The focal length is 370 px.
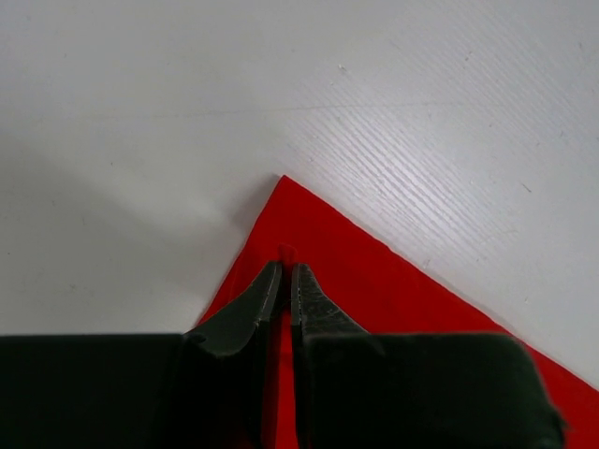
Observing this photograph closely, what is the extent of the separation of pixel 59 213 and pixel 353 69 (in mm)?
181

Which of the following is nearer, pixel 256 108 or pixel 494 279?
pixel 256 108

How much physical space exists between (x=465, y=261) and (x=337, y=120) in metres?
0.129

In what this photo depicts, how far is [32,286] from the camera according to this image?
0.641 feet

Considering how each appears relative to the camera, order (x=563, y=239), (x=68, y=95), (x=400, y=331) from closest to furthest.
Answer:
(x=68, y=95) → (x=400, y=331) → (x=563, y=239)

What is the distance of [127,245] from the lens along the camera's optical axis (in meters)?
0.202

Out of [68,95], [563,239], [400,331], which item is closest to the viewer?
[68,95]

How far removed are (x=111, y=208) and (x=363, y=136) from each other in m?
0.149

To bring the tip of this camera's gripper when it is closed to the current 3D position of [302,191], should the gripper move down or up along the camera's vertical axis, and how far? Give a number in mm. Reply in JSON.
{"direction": "up", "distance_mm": 39}

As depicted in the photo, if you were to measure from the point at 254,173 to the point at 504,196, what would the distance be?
0.556 ft

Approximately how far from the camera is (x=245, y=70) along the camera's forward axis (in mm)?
201

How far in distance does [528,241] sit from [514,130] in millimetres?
78

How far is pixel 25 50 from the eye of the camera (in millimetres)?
178

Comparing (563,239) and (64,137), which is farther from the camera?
(563,239)

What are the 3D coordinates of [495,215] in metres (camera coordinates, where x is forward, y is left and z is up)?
(0.247, -0.131, 0.010)

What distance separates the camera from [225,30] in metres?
0.195

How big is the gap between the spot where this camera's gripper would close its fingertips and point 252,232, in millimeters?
70

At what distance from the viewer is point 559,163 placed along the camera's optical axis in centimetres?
25.2

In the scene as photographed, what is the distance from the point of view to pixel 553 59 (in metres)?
0.238

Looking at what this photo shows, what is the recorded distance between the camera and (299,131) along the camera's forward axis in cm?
21.2

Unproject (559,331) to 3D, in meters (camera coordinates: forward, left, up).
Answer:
(0.275, -0.195, -0.077)

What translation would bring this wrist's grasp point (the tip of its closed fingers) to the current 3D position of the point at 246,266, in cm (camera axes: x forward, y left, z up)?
(6.6, 2.7, -0.5)

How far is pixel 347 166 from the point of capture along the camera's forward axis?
0.221 m

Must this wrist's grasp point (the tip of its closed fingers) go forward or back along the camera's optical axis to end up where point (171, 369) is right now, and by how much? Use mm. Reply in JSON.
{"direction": "back", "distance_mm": 116}

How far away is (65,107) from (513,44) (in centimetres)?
26.6

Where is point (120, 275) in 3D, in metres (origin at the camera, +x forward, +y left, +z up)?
(0.204, 0.102, -0.026)

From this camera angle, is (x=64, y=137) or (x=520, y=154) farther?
(x=520, y=154)
